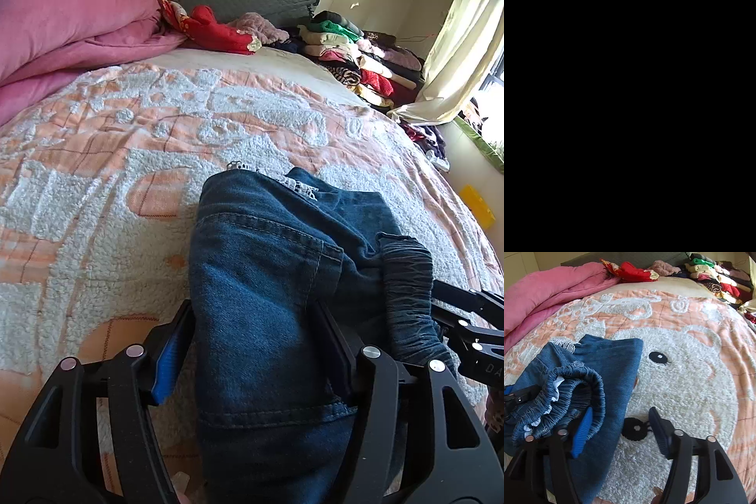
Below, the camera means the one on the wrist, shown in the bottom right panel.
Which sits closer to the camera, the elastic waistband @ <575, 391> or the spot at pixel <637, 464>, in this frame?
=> The spot at pixel <637, 464>
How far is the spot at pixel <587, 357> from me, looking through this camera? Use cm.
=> 16.5 cm
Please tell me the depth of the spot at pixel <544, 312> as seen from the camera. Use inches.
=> 16.8 in
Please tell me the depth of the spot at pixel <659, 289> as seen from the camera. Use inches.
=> 19.3 in
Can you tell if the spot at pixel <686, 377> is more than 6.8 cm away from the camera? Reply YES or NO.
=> YES
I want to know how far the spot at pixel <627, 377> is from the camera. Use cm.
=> 13.8 cm
